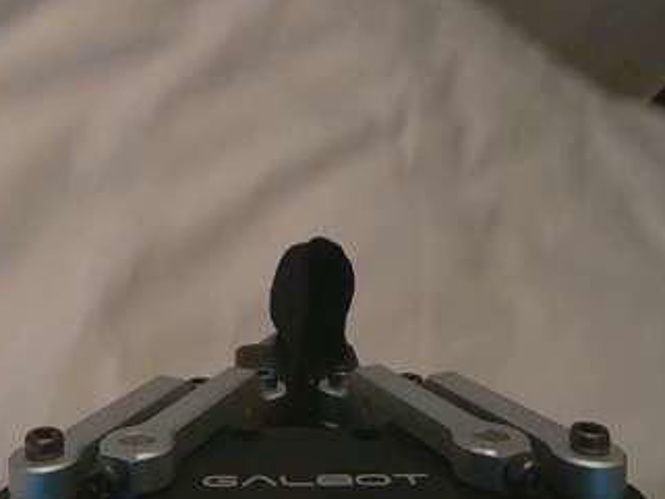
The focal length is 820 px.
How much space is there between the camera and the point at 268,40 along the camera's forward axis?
674mm

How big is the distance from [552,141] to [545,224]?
265mm

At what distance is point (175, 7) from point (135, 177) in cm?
24.3

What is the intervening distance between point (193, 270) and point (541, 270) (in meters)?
0.353

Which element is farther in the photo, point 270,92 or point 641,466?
point 270,92

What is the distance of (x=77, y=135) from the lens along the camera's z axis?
0.423 m

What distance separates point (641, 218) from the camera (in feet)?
3.182

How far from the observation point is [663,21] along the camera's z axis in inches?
134.35

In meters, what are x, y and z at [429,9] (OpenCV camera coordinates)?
(0.138, -0.341, 1.150)

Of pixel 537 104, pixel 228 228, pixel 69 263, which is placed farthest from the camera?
pixel 537 104

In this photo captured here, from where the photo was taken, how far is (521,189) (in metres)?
0.790

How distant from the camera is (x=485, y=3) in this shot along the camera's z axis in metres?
3.327

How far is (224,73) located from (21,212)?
25.5 centimetres

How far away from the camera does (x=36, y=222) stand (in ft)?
1.177

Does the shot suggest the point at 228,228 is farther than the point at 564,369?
No

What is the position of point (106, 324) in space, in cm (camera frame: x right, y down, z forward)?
(-8.9, 2.9, 32.2)

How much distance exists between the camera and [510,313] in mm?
569

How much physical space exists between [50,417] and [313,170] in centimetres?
30.5

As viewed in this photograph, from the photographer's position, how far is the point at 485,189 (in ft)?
2.410

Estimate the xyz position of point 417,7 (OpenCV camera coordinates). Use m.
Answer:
(0.116, -0.331, 1.105)

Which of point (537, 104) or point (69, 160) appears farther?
point (537, 104)

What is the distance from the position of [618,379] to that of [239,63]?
1.140ft

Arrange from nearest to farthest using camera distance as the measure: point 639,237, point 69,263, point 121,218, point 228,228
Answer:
point 69,263
point 121,218
point 228,228
point 639,237
